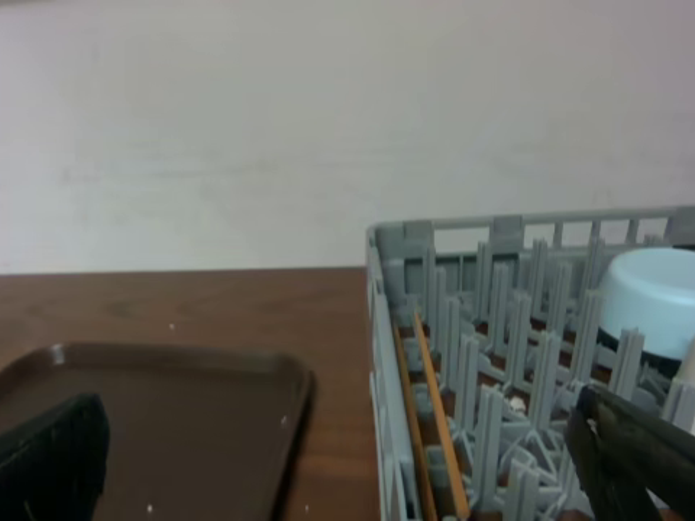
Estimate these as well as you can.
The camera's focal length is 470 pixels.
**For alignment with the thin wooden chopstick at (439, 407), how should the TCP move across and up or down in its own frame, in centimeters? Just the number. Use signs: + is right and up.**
(8.0, -17.5)

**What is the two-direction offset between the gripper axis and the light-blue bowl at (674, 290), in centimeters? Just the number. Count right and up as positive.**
(24.8, -9.0)

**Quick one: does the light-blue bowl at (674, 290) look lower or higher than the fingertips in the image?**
higher

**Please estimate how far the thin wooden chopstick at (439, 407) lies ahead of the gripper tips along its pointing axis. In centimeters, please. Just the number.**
20.0

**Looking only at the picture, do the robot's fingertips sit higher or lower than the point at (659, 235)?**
lower

